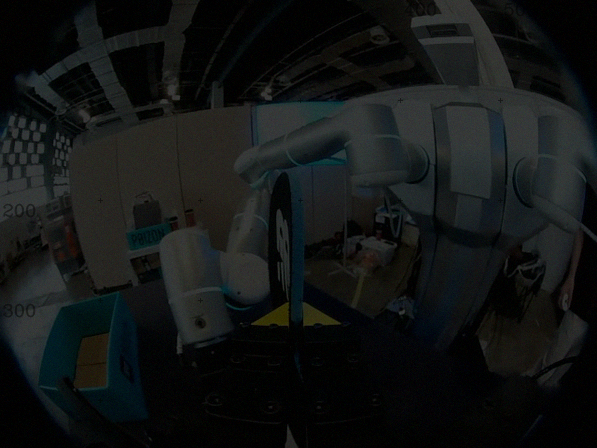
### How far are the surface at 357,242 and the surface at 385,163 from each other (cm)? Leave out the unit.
228

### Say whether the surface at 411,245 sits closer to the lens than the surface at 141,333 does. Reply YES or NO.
NO

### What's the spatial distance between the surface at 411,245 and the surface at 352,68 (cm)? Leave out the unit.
597

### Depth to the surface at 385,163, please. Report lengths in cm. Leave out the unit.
32

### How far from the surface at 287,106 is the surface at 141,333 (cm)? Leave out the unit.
194

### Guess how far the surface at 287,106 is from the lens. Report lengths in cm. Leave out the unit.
161

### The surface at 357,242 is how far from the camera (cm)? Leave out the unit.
249

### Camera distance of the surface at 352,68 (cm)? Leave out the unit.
479

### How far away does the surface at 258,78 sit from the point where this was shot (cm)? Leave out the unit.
519

